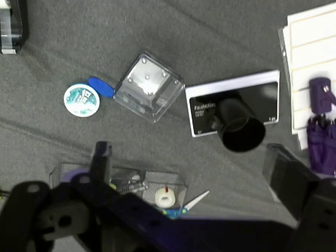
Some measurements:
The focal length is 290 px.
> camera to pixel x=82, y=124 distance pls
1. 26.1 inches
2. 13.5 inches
1.
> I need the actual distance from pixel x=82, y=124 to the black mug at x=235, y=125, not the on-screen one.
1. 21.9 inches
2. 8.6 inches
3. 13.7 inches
3.
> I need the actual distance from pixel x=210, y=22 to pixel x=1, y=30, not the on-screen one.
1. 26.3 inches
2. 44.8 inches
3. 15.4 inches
3.
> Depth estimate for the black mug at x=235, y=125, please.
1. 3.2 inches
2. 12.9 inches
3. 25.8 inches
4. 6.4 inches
3.
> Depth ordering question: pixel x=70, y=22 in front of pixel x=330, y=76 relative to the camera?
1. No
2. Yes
2.
